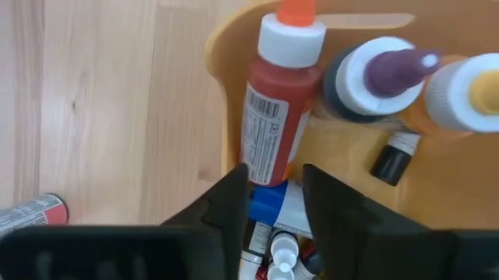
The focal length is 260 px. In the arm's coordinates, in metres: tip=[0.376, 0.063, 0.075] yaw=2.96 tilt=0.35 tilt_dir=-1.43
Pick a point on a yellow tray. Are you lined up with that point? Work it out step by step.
Yellow tray: pixel (335, 166)
Spot straight below the gripper: (274, 169)
Offset right in the image ≈ 0.043 m
Offset up in the image ≈ -0.004 m
Image right, in the arm's axes = (cos(yaw), sin(yaw)) = (cos(2.96), sin(2.96)) = (-0.984, 0.181)
Image up, in the arm's axes = (-sin(yaw), cos(yaw)) = (-0.181, -0.984)
Move = offset right · image right + offset up · image up = 0.043 · (-0.984, 0.181) + (-0.004) · (-0.181, -0.984) = (-0.042, 0.012) m
New position = tip + move = (0.376, 0.063) + (-0.042, 0.012) = (0.334, 0.075) m
Distance to move = √((-0.042)² + 0.012²) = 0.044 m
Lined up (within 0.02 m)? 0.044 ≥ 0.02, so no
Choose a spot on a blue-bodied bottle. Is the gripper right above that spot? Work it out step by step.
Blue-bodied bottle: pixel (269, 204)
Spot straight below the gripper: (274, 169)
Offset right in the image ≈ -0.004 m
Offset up in the image ≈ -0.025 m
Image right, in the arm's axes = (cos(yaw), sin(yaw)) = (cos(2.96), sin(2.96)) = (-0.984, 0.181)
Image up, in the arm's axes = (-sin(yaw), cos(yaw)) = (-0.181, -0.984)
Move = offset right · image right + offset up · image up = -0.004 · (-0.984, 0.181) + (-0.025) · (-0.181, -0.984) = (0.008, 0.024) m
New position = tip + move = (0.376, 0.063) + (0.008, 0.024) = (0.384, 0.087) m
Distance to move = √(0.008² + 0.024²) = 0.025 m
Lined up (within 0.02 m)? 0.025 ≥ 0.02, so no
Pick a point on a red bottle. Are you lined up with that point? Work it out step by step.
Red bottle: pixel (274, 110)
Spot straight below the gripper: (274, 169)
Offset right in the image ≈ 0.000 m
Offset up in the image ≈ 0.032 m
Image right, in the arm's axes = (cos(yaw), sin(yaw)) = (cos(2.96), sin(2.96)) = (-0.984, 0.181)
Image up, in the arm's axes = (-sin(yaw), cos(yaw)) = (-0.181, -0.984)
Move = offset right · image right + offset up · image up = 0.000 · (-0.984, 0.181) + 0.032 · (-0.181, -0.984) = (-0.006, -0.031) m
New position = tip + move = (0.376, 0.063) + (-0.006, -0.031) = (0.370, 0.032) m
Distance to move = √((-0.006)² + (-0.031)²) = 0.032 m
Lined up (within 0.02 m)? 0.032 ≥ 0.02, so no
